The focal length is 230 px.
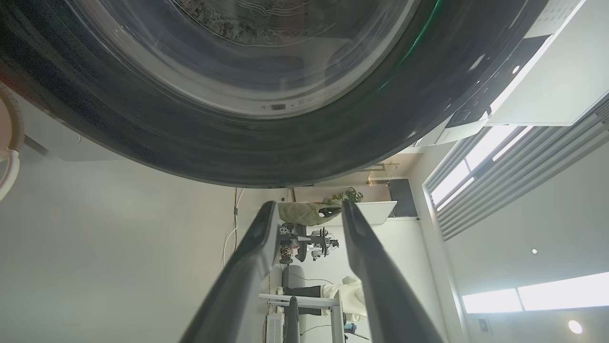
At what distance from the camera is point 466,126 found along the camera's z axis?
34.9cm

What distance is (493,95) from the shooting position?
0.301 m
